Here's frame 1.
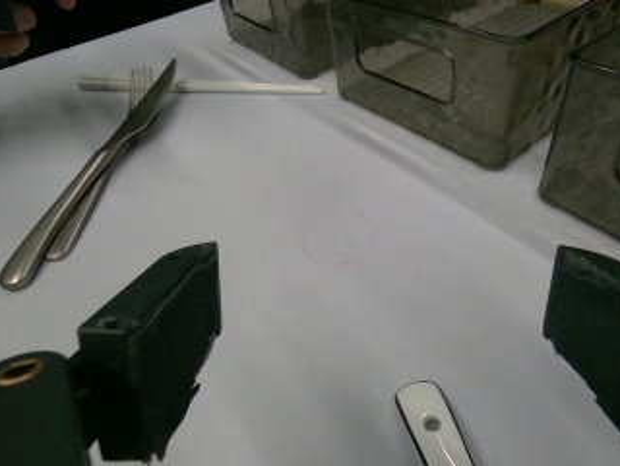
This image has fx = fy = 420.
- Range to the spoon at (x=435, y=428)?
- Roughly 14.1 cm from the viewpoint.
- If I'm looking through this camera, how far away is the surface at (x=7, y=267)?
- Approximately 24.3 cm.
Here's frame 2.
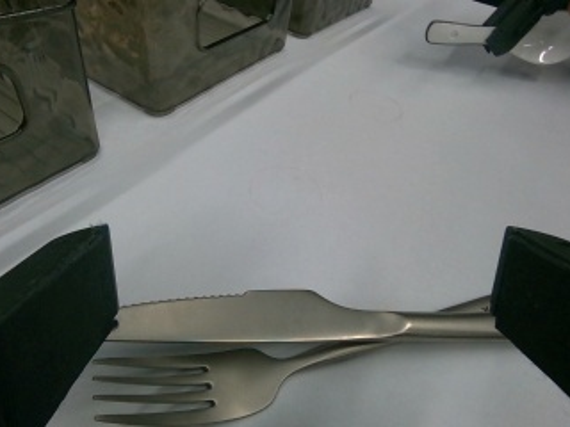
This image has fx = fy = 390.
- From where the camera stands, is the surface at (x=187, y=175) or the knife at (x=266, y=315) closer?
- The knife at (x=266, y=315).
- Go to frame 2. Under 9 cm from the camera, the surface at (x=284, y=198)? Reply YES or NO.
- NO
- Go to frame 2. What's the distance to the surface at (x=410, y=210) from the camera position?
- Looks like 21.7 cm.
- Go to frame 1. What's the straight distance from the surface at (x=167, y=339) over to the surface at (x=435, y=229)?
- 16.7 cm
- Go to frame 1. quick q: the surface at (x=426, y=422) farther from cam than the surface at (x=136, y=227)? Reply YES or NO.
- NO
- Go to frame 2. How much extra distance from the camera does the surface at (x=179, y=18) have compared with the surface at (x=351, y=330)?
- My estimate is 5.9 cm.
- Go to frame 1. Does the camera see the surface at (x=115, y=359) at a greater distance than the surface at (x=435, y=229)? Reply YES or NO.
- NO
